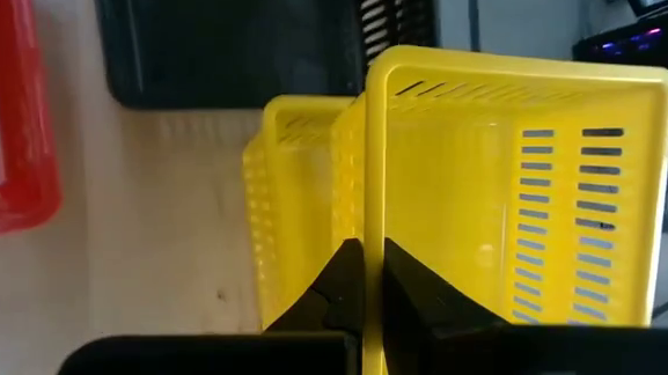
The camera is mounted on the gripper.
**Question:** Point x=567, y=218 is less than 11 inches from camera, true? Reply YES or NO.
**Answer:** YES

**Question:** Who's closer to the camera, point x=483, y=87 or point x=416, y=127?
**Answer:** point x=483, y=87

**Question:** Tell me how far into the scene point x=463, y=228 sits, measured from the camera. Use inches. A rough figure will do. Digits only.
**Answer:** 7

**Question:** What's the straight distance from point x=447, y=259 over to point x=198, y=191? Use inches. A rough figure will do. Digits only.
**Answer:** 5

